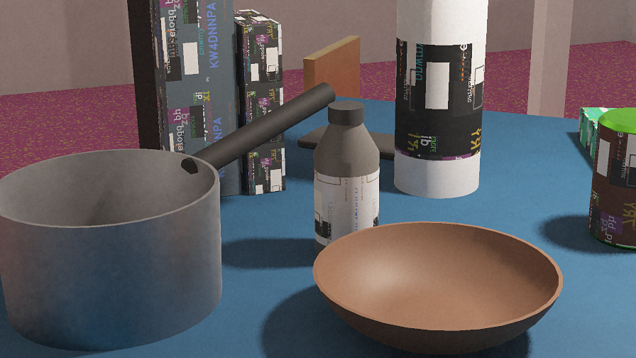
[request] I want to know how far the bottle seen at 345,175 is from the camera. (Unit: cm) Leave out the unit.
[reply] 72
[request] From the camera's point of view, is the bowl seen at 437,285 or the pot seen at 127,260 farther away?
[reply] bowl
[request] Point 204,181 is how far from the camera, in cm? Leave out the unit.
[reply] 72
